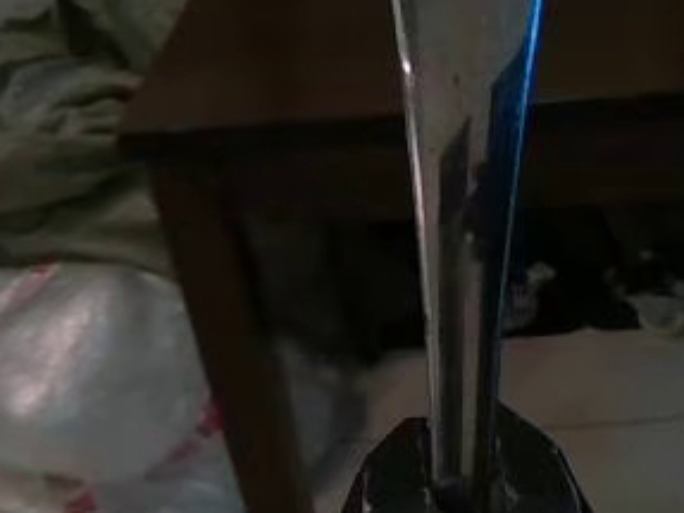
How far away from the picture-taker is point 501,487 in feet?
0.274

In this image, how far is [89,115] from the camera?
1.124 metres

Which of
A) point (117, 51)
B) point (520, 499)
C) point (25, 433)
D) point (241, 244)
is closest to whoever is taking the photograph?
point (520, 499)

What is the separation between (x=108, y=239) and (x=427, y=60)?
1.057 meters

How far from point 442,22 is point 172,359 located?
0.985m

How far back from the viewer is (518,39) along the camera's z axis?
87 mm

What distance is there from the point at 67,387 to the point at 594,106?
692mm

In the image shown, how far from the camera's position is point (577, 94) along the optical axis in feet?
1.482

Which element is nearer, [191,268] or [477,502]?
[477,502]

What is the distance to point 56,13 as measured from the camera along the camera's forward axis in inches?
50.27

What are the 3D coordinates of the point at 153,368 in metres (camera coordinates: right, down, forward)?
(-0.196, 0.119, 1.026)

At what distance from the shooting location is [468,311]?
8.2 cm

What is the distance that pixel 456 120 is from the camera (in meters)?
0.086

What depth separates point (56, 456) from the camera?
980mm

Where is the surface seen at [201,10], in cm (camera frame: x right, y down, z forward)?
(-9.0, -15.7, 64.5)

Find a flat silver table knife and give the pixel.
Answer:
[468, 34]

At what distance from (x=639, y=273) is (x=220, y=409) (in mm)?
845

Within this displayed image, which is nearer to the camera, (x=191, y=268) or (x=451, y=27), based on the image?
(x=451, y=27)
